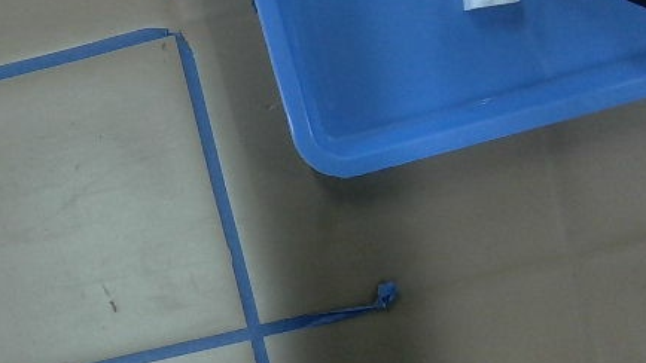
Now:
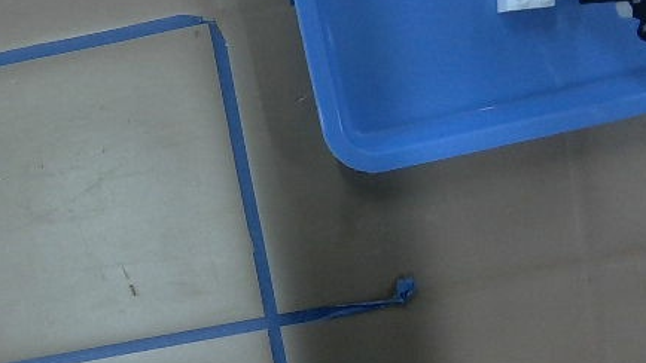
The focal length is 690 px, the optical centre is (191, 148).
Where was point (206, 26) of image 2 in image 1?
[172, 38]
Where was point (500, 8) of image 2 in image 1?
[466, 5]
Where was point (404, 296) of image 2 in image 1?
[386, 301]
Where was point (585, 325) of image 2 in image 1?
[573, 322]
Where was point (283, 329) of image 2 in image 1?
[267, 339]
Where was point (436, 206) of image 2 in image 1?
[414, 207]
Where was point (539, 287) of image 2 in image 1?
[524, 286]
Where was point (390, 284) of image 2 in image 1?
[372, 290]
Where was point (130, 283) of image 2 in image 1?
[110, 299]
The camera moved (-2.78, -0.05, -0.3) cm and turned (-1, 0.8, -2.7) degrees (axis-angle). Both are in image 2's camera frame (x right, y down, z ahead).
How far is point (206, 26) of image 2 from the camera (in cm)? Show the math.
In image 1: (172, 38)
Lens distortion: small
Without the rotation = (172, 38) rotated by (1, -0.8, 2.7) degrees = (168, 25)
Parallax in x = 168 − 206 = -38 px
Pixels from centre = 168 − 191 = -23 px
Depth = (focal length × move right − pixels from centre × move ahead) ÷ parallax = (690 × (-2.78) − (-23) × (-0.3)) ÷ (-38) = (-1918.2 − 6.9) ÷ (-38) = -1925.1 ÷ (-38) = 50.7 cm
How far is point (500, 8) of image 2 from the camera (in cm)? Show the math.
In image 1: (466, 5)
Lens distortion: small
Without the rotation = (466, 5) rotated by (1, -0.8, 2.7) degrees = (463, 6)
Parallax in x = 463 − 500 = -37 px
Pixels from centre = 463 − 191 = 272 px
Depth = (focal length × move right − pixels from centre × move ahead) ÷ parallax = (690 × (-2.78) − 272 × (-0.3)) ÷ (-37) = (-1918.2 − (-81.6)) ÷ (-37) = -1836.6 ÷ (-37) = 49.6 cm
